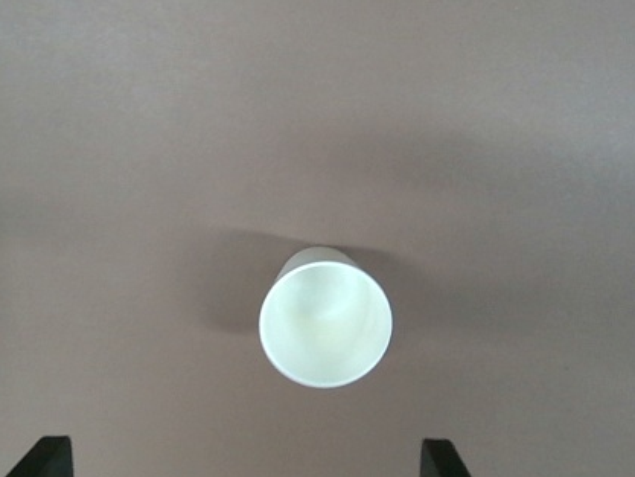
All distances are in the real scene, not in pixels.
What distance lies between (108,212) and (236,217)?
3.49 inches

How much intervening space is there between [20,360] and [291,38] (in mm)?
301

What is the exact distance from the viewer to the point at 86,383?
429 mm

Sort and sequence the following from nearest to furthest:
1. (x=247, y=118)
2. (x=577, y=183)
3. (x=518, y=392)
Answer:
(x=247, y=118) < (x=577, y=183) < (x=518, y=392)

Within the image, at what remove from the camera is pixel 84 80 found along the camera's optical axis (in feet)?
1.248

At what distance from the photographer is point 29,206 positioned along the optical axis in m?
0.396

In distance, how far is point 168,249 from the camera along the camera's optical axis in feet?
1.347

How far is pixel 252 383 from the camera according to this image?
0.439 m

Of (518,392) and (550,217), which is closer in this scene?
(550,217)

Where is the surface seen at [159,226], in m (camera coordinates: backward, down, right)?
(-0.406, -0.008, -0.111)

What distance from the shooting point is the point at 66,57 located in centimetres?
37.6

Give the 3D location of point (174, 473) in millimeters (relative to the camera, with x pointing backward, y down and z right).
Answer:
(-452, 183, -112)

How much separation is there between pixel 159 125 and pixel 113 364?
0.587 feet

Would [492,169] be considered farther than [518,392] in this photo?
No

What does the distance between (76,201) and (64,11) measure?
12.4cm

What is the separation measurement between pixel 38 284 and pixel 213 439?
0.574ft

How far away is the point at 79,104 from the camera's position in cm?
38.4

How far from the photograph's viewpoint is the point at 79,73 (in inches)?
14.93

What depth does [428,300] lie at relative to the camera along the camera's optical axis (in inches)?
17.05

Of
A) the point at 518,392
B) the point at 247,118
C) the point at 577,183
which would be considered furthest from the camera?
the point at 518,392

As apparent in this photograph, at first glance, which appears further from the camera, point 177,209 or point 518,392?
point 518,392

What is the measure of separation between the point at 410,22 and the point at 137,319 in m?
0.277

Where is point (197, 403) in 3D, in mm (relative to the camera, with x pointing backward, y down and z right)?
(-439, 124, -91)
